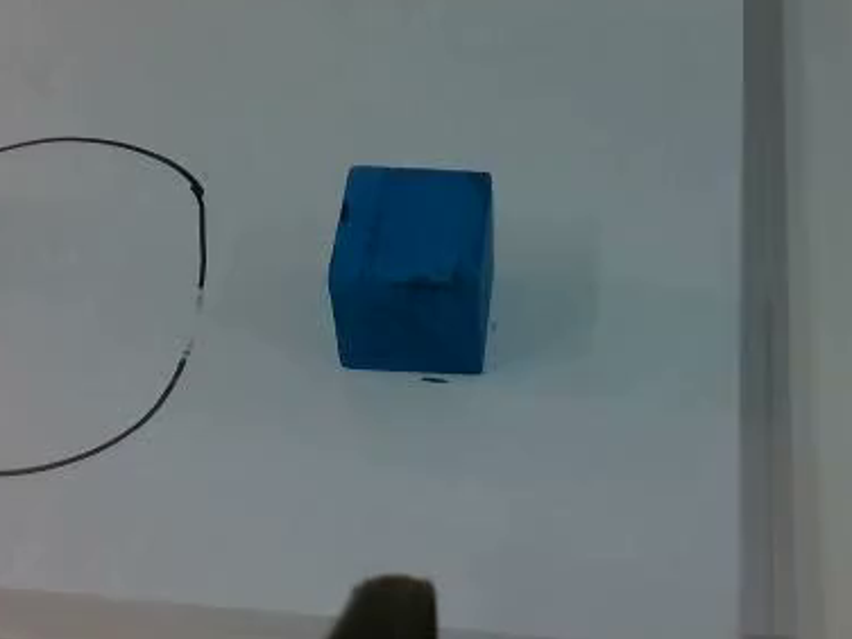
Suppose the black hand-drawn circle and a cup placed at the exact middle of the image trade positions. Which way does the cup travel, right or left? Left.
If the arm picks up the blue cube at x=411, y=273 and sets it down on the black hand-drawn circle, is its sideways motion in the image leftward? Yes.
If a grasp were aimed at the exact centre of this view, on which side of the gripper would the whiteboard at x=57, y=377 be, left or right? Left.
